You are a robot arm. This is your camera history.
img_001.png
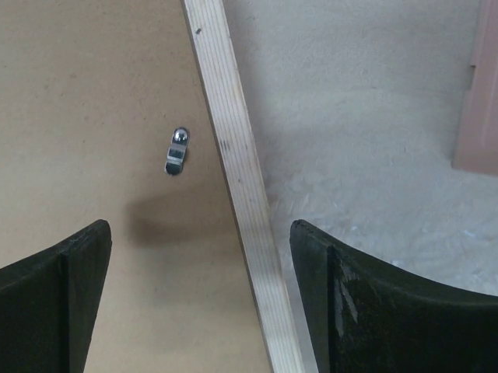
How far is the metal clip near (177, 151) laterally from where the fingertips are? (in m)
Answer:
0.011 m left
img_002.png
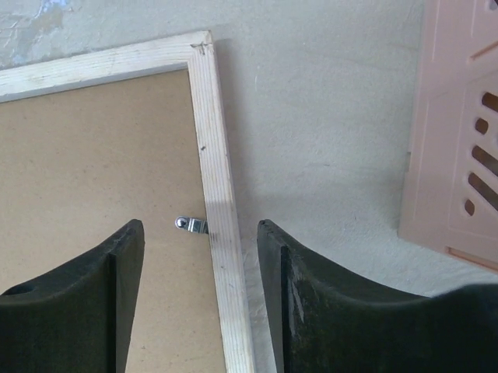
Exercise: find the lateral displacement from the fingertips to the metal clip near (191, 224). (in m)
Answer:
0.006 m left
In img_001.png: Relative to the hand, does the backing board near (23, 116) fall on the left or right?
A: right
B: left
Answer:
B: left
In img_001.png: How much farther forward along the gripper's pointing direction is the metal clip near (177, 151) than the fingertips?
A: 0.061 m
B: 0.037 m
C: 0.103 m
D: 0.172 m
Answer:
B: 0.037 m
